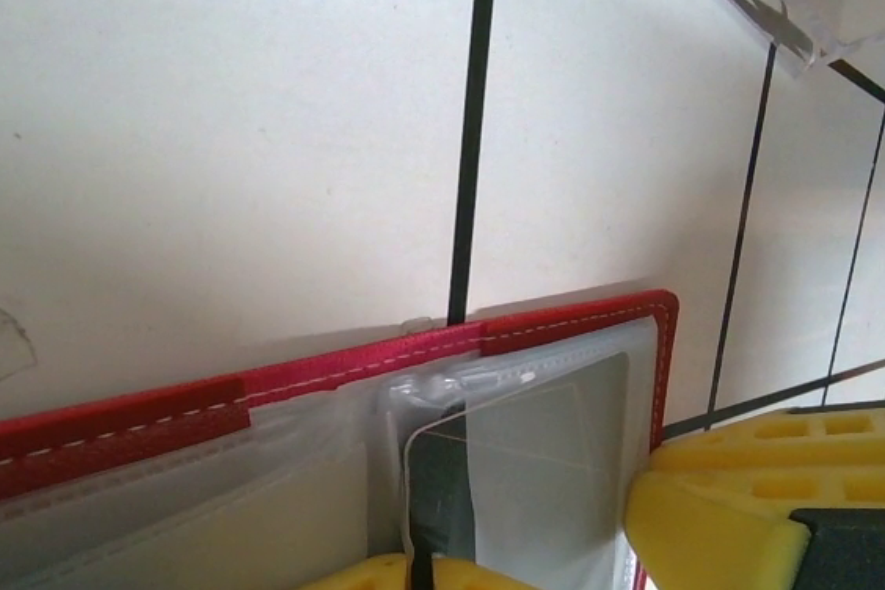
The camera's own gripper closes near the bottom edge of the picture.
jaw alignment to the single pocket at column 440, row 485: right: 0.00 m, up: 0.01 m
forward reach from the gripper tips to the single pocket at column 440, row 485: 0.01 m
